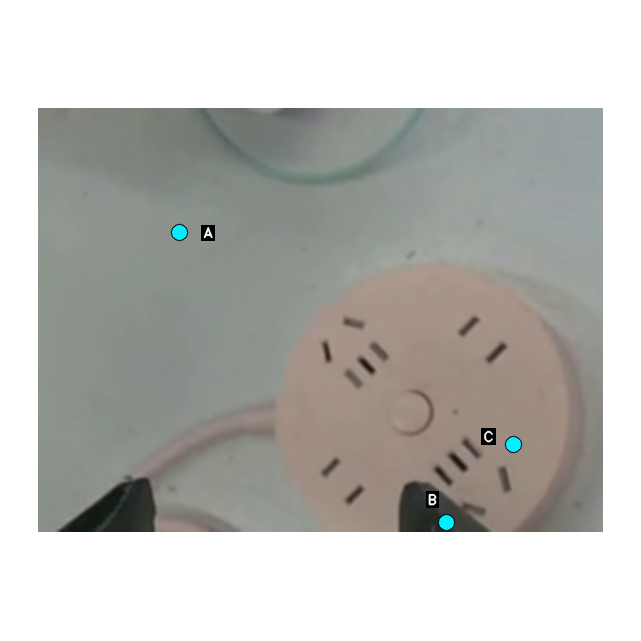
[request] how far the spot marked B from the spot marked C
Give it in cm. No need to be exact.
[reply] ~15 cm
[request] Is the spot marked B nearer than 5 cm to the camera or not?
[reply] nope
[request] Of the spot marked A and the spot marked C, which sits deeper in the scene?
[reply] the spot marked A
